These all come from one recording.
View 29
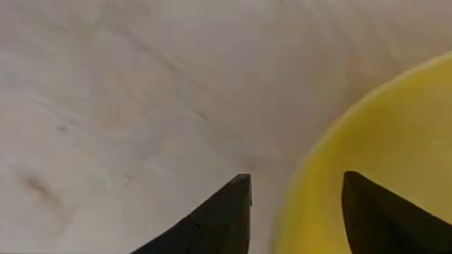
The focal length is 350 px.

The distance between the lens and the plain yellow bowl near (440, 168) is 118 mm.
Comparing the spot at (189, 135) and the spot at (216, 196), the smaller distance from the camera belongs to the spot at (216, 196).
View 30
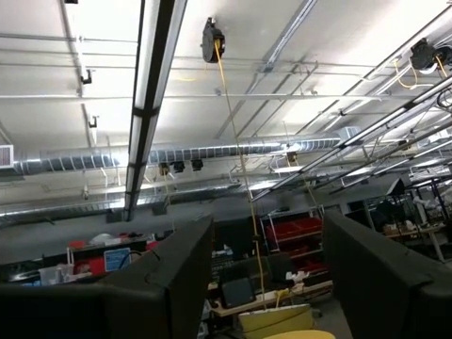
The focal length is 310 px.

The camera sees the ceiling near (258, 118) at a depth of 4161 mm.
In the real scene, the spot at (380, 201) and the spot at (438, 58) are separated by 2610 mm, point to point.
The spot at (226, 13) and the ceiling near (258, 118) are 1839 mm apart.
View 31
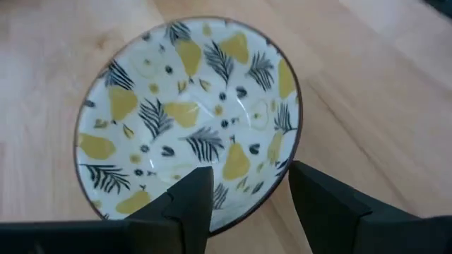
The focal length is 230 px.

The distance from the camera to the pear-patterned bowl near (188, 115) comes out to 154 mm.
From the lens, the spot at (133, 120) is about 144 mm away.
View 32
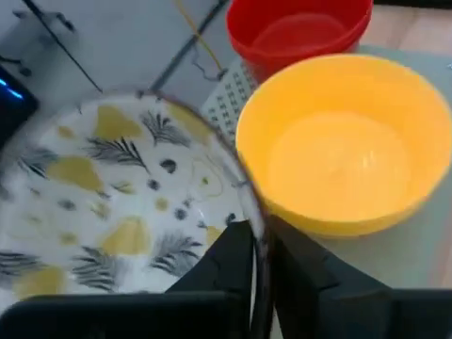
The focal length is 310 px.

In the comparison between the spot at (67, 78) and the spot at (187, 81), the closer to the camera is the spot at (187, 81).
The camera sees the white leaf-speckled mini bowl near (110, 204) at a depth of 170 mm.
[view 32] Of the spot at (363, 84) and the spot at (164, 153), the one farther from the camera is the spot at (363, 84).
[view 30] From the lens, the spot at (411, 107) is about 3835 mm away.
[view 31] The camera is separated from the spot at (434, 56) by 155 mm.
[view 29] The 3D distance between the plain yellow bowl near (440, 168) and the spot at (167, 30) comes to 112 mm.
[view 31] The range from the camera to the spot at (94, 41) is 252 mm.
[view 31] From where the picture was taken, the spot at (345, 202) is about 65 mm away.
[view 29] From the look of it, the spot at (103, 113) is 142 mm from the camera.
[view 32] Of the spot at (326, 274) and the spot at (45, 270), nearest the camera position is the spot at (326, 274).
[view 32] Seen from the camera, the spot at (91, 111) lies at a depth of 149 mm.
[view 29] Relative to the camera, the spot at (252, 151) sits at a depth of 131 mm.
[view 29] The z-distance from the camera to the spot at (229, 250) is 71 mm.
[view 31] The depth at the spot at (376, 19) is 178 mm.
